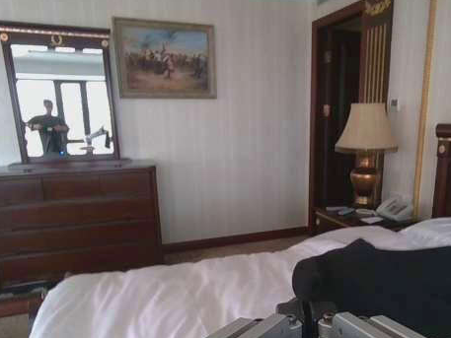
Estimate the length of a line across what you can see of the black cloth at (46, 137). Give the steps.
Physical size ~ 28.6 cm
Edge pixels: (46, 114), (46, 153)
Size in the image = 153 - 114 = 39 px
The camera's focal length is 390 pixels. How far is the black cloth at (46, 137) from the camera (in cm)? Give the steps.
Depth = focal length * physical size / size in the image = 390 * 28.6 / 39 = 286.0 cm
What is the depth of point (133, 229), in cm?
291.5
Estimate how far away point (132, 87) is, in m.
3.095
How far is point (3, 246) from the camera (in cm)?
258.8
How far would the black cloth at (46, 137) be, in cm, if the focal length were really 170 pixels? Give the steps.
Depth = focal length * physical size / size in the image = 170 * 28.6 / 39 = 124.7 cm
